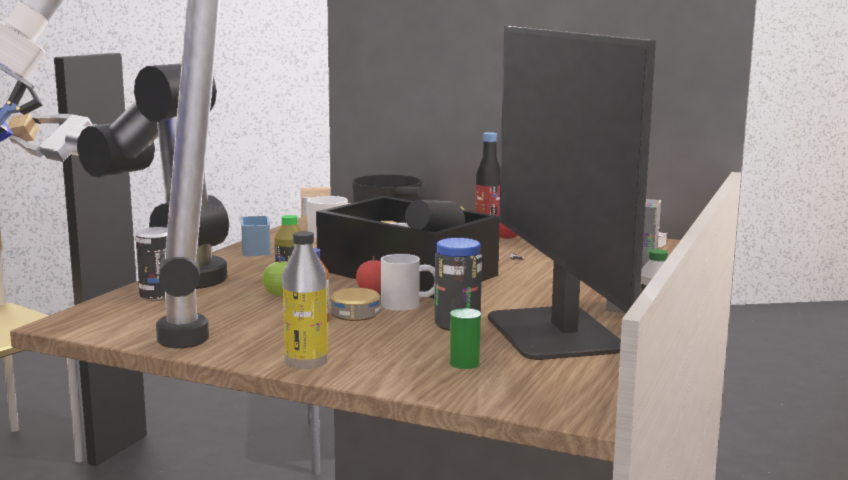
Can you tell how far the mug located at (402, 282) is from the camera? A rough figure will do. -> 169 centimeters
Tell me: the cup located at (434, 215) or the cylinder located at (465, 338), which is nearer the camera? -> the cylinder
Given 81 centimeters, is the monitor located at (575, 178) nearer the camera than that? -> no
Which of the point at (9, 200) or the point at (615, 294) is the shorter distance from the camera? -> the point at (615, 294)
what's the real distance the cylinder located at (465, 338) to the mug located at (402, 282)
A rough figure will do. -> 29 centimeters
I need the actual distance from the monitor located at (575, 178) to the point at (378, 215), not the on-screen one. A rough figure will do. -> 68 centimeters
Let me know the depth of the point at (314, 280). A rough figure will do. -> 141 centimeters
